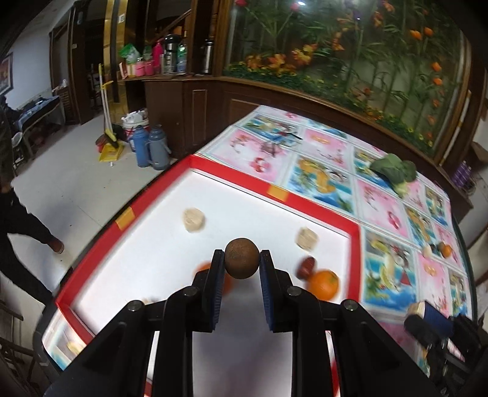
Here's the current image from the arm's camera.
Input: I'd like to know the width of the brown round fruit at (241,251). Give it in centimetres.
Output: 2.2 cm or so.
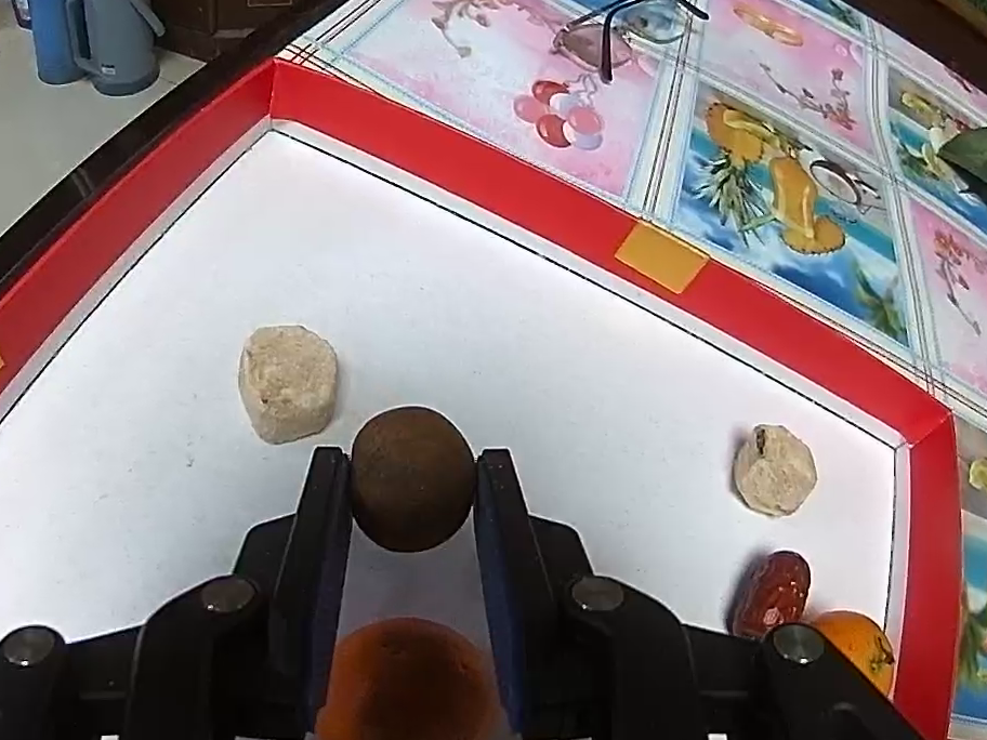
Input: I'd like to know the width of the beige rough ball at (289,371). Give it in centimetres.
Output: 2.2 cm or so.
